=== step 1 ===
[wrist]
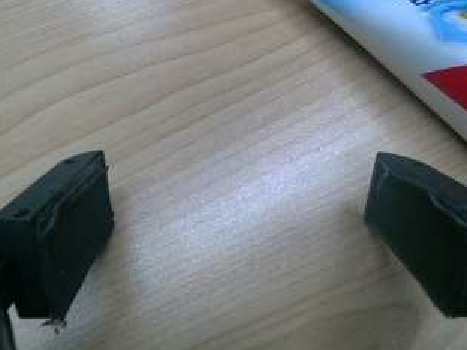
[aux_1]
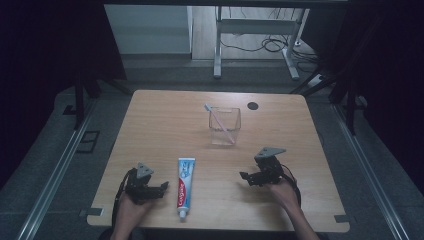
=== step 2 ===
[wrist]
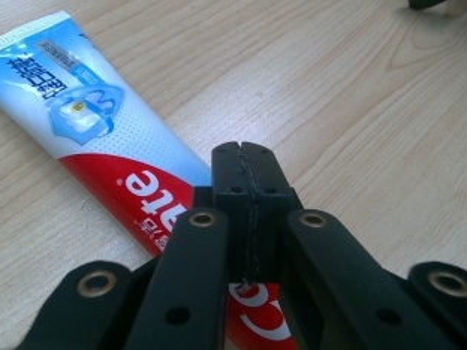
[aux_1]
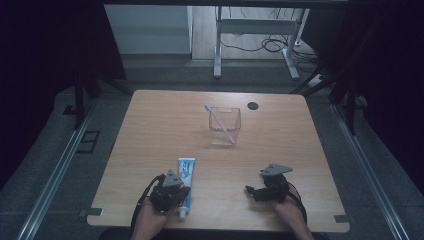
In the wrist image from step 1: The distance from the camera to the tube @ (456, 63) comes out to 0.106m.
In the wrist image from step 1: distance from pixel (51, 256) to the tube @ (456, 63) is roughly 0.127m
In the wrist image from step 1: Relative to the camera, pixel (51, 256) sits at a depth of 0.063m.
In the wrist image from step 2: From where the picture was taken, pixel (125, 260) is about 0.130m away.
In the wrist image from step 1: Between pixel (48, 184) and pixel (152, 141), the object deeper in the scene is pixel (152, 141).
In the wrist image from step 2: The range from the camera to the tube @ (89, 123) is 0.122m.
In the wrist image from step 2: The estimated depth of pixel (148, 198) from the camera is 0.112m.
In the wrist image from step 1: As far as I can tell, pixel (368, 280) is 0.099m from the camera.
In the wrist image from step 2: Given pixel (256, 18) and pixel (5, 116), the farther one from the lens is pixel (256, 18).
